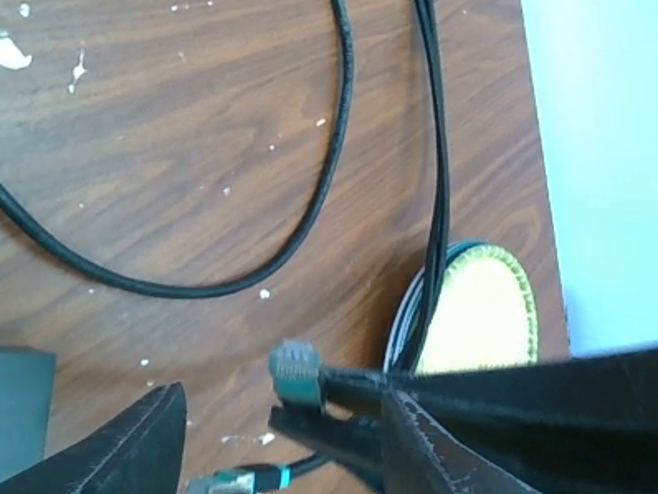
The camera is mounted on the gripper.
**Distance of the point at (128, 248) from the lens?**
About 0.296 m

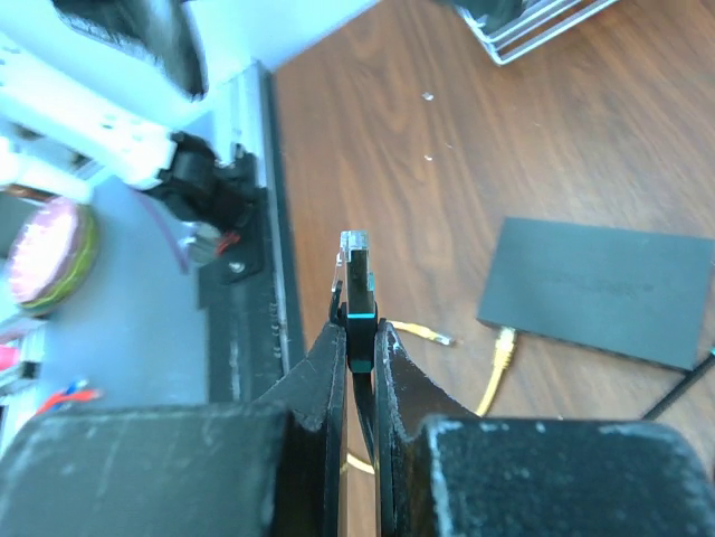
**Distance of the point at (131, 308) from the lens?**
About 0.681 m

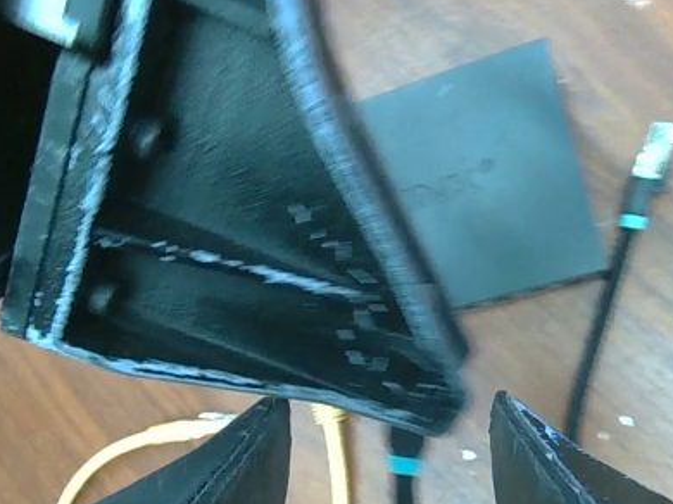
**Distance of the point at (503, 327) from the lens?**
About 0.290 m

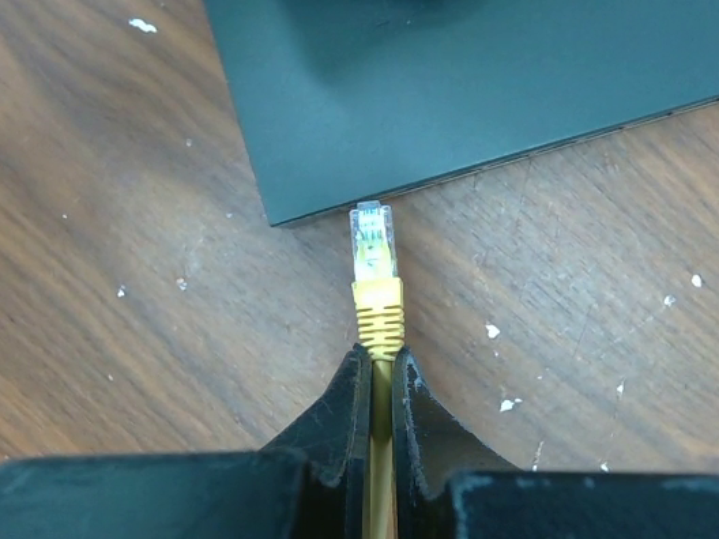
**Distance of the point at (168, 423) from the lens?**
About 0.189 m

